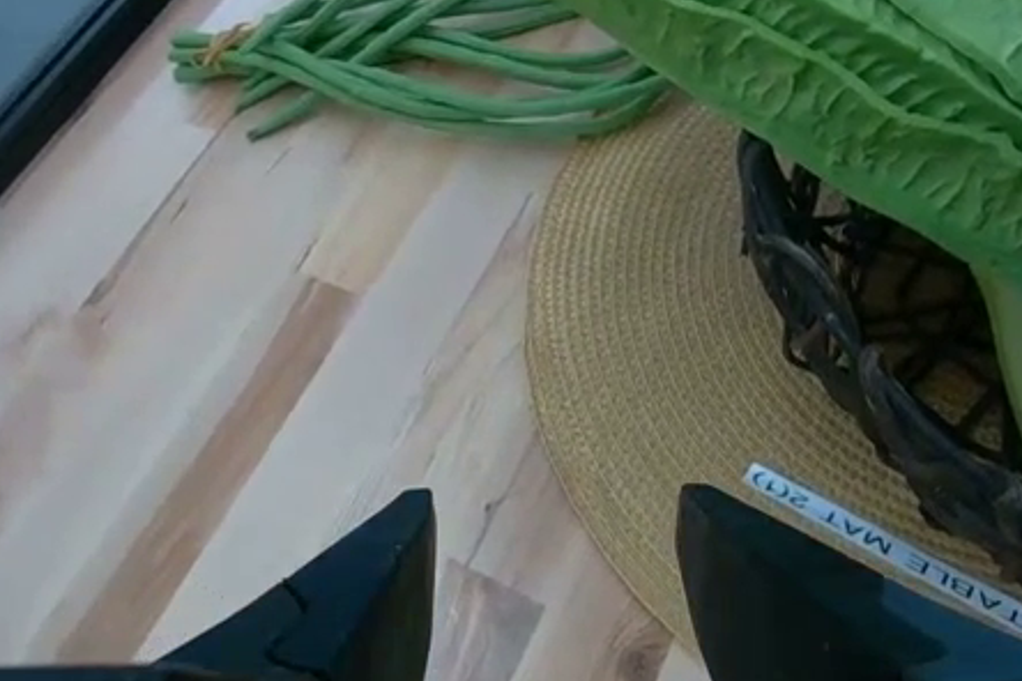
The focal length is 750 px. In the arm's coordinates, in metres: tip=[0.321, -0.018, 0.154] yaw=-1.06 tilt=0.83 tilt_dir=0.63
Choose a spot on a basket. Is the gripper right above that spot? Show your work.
Basket: pixel (875, 295)
Where the gripper would land: (580, 664)
Gap right in the picture ≈ 0.120 m
Gap up in the picture ≈ 0.126 m
Picture right, in the arm's axes = (cos(yaw), sin(yaw)) = (cos(-1.06), sin(-1.06)) = (0.489, -0.872)
Picture up, in the arm's axes = (-sin(yaw), cos(yaw)) = (0.872, 0.489)
Move = gap right · picture right + gap up · picture up = 0.120 · (0.489, -0.872) + 0.126 · (0.872, 0.489) = (0.169, -0.043) m
Goal = tip + move = (0.321, -0.018) + (0.169, -0.043) = (0.490, -0.061) m
Distance to move = √(0.169² + (-0.043)²) = 0.174 m
Lined up (within 0.02 m)? 0.174 ≥ 0.02, so no
